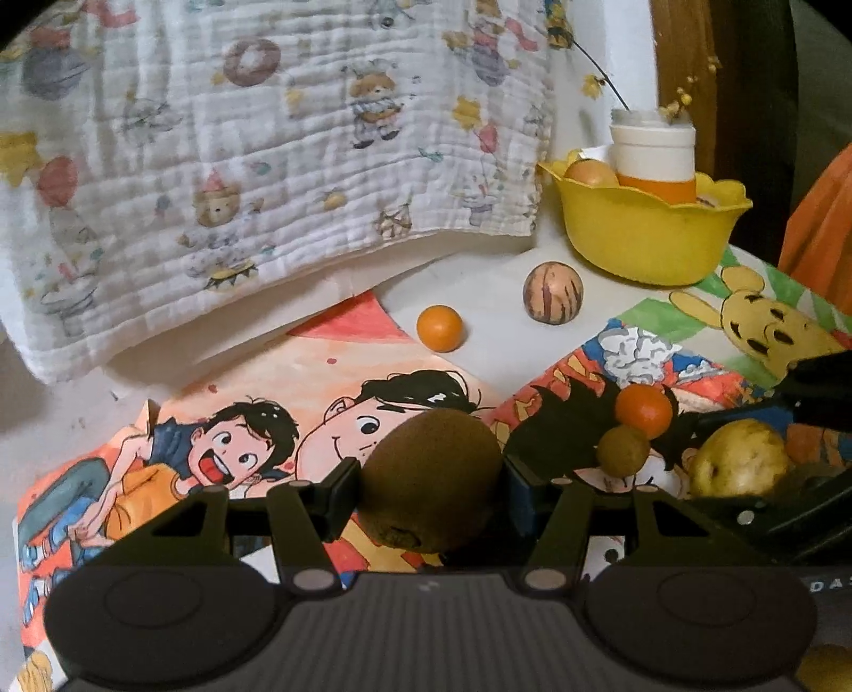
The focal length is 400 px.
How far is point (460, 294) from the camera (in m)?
0.348
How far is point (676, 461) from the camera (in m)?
0.185
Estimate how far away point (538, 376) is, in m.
0.250
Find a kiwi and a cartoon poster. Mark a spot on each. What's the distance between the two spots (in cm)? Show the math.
Kiwi: pixel (430, 479), depth ≈ 13.0 cm
Cartoon poster: pixel (320, 395), depth ≈ 26.4 cm
Difference across the image ≈ 7.8 cm
Depth difference = 26.4 − 13.0 = 13.4 cm
Total distance = √(difference across the image² + depth difference²) = √(7.8² + 13.4²) = 15.5 cm
